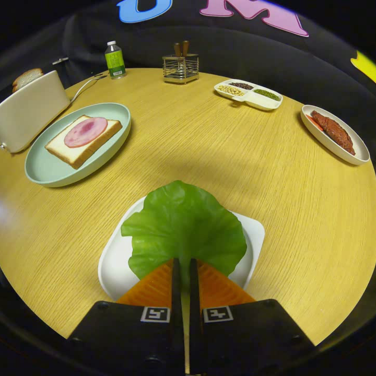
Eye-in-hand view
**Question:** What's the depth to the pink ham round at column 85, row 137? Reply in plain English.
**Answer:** Estimated at 21.6cm.

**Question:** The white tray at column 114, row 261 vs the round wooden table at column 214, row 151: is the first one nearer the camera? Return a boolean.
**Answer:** true

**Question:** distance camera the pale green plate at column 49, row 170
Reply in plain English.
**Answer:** I'd estimate 20.1cm.

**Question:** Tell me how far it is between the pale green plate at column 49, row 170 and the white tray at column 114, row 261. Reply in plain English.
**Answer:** Roughly 19.5cm.

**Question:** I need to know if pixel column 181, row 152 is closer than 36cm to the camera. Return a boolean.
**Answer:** true

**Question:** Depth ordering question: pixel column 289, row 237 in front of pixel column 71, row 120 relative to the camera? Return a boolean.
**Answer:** true

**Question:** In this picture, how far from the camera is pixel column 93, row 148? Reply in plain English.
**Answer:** 21.5cm from the camera.

